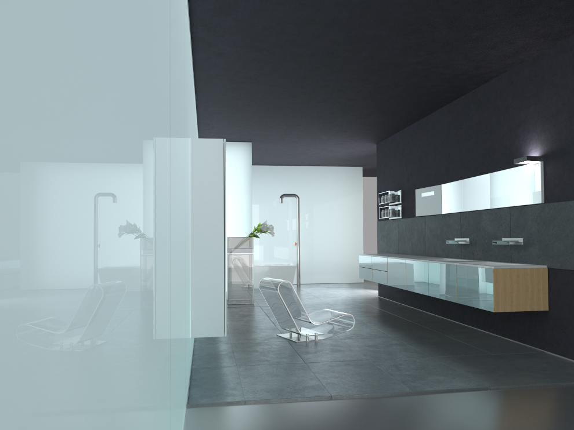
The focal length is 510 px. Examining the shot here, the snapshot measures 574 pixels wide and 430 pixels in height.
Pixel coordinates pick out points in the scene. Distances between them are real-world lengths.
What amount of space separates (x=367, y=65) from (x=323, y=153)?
7232 mm

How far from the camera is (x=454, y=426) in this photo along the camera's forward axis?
12.9 feet

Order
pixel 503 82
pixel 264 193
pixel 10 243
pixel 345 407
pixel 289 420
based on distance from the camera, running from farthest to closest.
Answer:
pixel 264 193 → pixel 503 82 → pixel 345 407 → pixel 289 420 → pixel 10 243

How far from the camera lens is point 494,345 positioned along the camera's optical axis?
680cm

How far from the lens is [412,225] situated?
10572 mm

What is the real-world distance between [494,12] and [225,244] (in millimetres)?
3767

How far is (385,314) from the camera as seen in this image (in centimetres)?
961

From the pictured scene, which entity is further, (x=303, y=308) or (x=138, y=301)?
(x=303, y=308)

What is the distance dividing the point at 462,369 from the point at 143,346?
493 centimetres

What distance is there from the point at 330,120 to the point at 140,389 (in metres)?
9.25

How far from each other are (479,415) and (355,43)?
4.31 m

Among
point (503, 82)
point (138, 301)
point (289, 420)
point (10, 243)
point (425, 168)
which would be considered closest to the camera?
point (10, 243)

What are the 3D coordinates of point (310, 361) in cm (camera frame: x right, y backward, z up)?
(28, -598, -172)

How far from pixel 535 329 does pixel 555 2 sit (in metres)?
3.93

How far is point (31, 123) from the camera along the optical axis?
0.53 metres

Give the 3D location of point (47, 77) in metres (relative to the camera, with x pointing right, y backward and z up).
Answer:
(-0.27, -0.58, 0.15)

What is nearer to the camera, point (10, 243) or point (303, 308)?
point (10, 243)

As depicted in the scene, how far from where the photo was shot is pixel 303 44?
6.26 metres

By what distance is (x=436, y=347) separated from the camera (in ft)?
22.1

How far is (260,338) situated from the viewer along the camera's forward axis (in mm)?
7406

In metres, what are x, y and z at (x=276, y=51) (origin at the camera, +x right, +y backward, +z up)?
(-0.13, -6.46, 2.05)

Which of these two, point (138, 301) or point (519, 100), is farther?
point (519, 100)

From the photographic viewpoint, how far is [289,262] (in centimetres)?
1527
